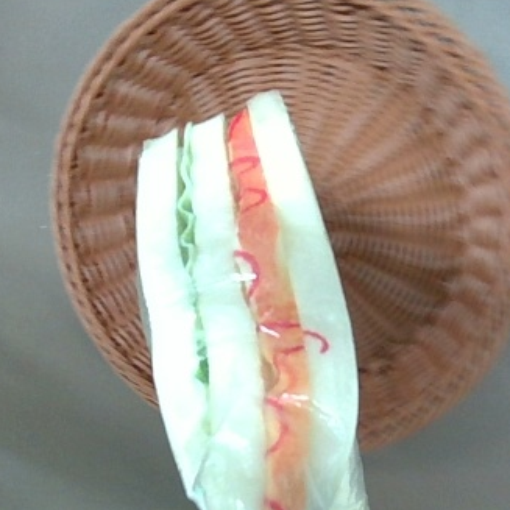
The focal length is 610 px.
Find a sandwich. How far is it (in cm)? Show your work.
Location: (253, 343)
Edge pixels: (161, 409), (356, 368)
Size in pixels = √((356 − 161)² + (409 − 368)²) = 199 px
Real size ≈ 4.6 cm
Depth = focal length × real size / size in pixels = 610 × 4.6 / 199 = 14.1 cm
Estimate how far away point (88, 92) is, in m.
0.35
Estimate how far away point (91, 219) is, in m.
0.40
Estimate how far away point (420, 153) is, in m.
0.37
